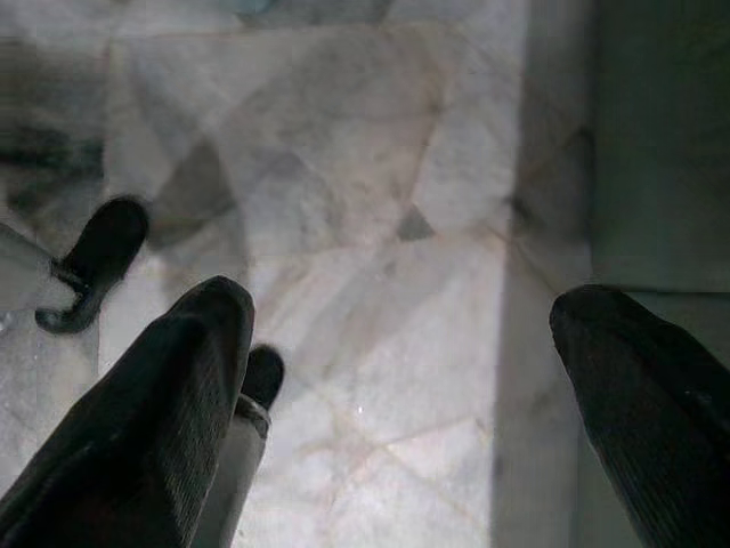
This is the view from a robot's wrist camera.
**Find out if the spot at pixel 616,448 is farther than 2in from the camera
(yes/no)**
yes

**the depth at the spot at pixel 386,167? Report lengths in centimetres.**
65.6

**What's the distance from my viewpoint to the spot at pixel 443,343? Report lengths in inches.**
26.4

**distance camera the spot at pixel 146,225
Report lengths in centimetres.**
61.0

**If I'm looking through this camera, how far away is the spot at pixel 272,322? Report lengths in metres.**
0.633

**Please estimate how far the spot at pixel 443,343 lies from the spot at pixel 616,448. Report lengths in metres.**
0.601

